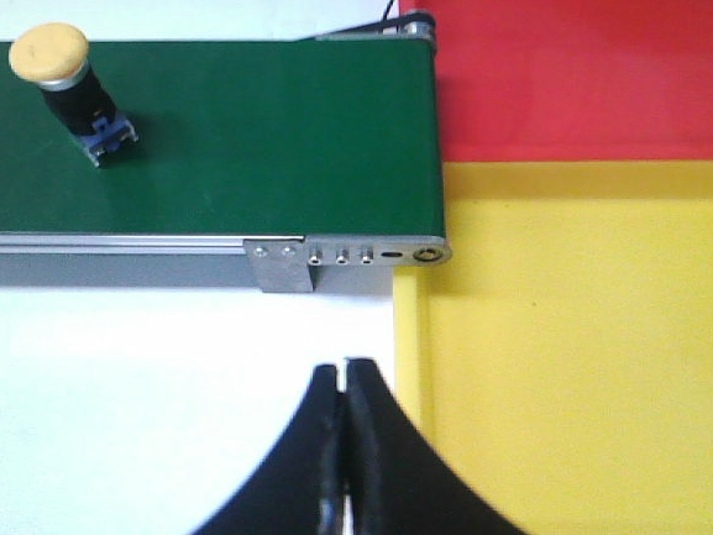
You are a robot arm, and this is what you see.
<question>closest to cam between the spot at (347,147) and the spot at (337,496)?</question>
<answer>the spot at (337,496)</answer>
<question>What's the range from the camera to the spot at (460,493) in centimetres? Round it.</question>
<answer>7 cm</answer>
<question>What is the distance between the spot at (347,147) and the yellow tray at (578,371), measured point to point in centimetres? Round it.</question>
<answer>19 cm</answer>
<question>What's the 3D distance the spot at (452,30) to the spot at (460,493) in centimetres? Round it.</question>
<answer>47 cm</answer>
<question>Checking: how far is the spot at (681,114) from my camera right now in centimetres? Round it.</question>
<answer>45 cm</answer>
